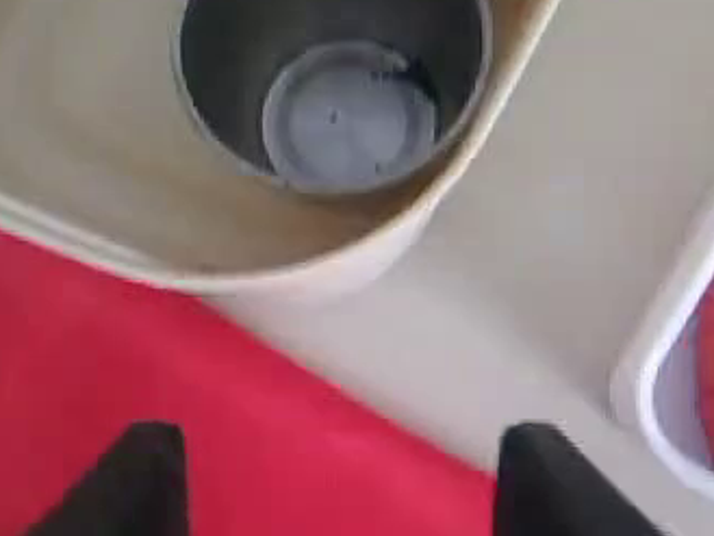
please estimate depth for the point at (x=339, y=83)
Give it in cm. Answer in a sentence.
In camera coordinates, the point at (x=339, y=83) has a depth of 32.6 cm.
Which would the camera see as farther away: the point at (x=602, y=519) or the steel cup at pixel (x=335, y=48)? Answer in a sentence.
As for the point at (x=602, y=519) and the steel cup at pixel (x=335, y=48), the farther away is the steel cup at pixel (x=335, y=48).
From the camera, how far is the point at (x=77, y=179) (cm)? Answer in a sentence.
The camera is separated from the point at (x=77, y=179) by 32.5 cm.
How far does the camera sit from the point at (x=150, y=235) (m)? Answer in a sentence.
The point at (x=150, y=235) sits 0.322 m from the camera.
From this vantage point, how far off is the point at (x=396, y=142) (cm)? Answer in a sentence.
Along the camera's viewing axis, the point at (x=396, y=142) is 32.3 cm out.
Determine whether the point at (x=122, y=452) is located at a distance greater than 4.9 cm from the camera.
Yes.
